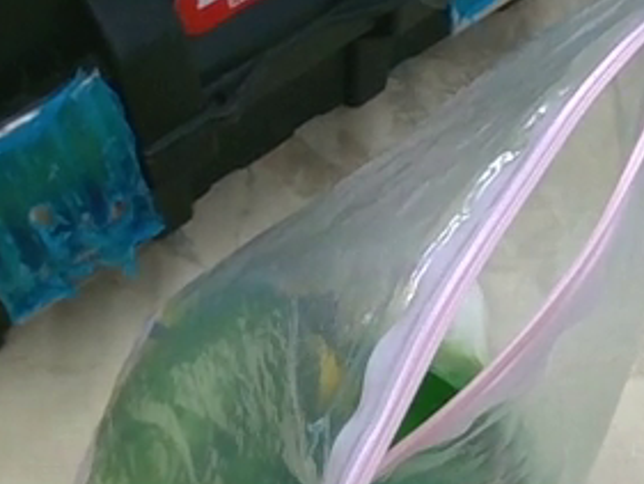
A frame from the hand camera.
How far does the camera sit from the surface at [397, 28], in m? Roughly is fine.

0.41 m.

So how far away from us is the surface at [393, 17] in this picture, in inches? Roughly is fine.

Approximately 16 in.

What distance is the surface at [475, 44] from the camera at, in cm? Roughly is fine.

It's roughly 52 cm from the lens.

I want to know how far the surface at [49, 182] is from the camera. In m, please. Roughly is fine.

The surface at [49, 182] sits about 0.33 m away.

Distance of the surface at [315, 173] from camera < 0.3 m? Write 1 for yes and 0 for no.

0

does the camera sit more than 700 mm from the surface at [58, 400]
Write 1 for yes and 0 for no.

0

